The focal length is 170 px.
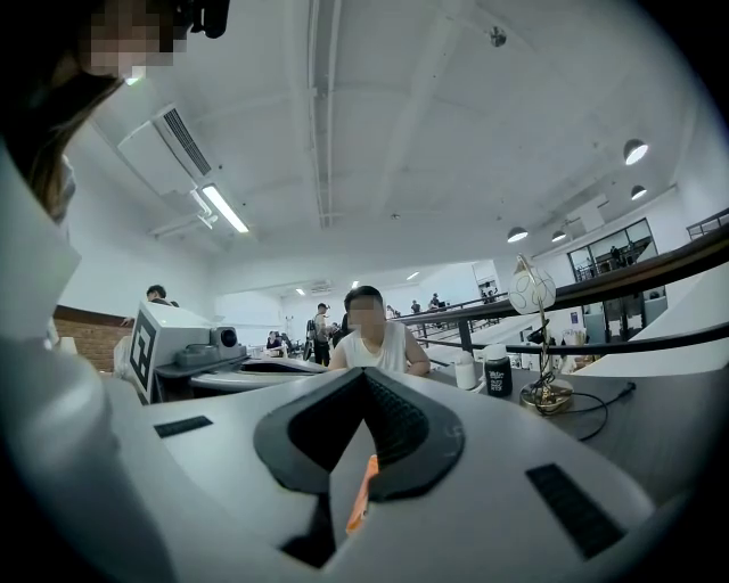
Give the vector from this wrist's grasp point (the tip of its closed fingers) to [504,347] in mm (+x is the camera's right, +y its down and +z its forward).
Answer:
(421, 130, 312)

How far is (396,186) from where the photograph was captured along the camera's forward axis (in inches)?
117.27

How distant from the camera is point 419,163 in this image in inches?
98.38

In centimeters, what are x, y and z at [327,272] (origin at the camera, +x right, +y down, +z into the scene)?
(-81.2, -30.3, 361.7)

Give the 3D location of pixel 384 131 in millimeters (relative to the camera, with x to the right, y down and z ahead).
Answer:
(263, -2158, 1903)

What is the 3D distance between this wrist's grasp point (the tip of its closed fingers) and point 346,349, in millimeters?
822

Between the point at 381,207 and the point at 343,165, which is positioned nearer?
the point at 343,165

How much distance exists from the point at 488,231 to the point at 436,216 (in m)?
1.63

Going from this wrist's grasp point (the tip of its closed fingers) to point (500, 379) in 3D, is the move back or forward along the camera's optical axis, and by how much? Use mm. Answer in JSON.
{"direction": "forward", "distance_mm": 283}

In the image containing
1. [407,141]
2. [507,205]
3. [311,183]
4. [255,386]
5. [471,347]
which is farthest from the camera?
[507,205]

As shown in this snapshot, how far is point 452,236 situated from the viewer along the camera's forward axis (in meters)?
3.92

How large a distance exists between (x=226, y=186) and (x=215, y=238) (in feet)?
5.16

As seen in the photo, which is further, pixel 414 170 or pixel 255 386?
pixel 414 170

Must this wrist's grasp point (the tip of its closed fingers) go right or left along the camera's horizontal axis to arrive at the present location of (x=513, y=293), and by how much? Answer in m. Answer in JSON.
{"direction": "right", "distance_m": 0.393}

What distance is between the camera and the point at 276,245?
356.7cm

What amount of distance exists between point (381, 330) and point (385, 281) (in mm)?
3985

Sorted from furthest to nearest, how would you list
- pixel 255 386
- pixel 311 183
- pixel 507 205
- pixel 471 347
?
pixel 507 205
pixel 311 183
pixel 471 347
pixel 255 386

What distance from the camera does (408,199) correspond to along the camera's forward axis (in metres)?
3.40

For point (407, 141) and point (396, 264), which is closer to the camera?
point (407, 141)

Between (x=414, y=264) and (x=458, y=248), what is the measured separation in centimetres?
129.9

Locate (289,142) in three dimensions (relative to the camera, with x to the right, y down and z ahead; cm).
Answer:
(-99.5, -189.9, 176.8)

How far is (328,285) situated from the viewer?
4.87 meters

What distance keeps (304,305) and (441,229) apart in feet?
14.09

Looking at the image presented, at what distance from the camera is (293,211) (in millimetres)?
3071

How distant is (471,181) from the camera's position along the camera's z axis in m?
2.92

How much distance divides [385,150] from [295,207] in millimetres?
1909

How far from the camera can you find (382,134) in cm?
195.4
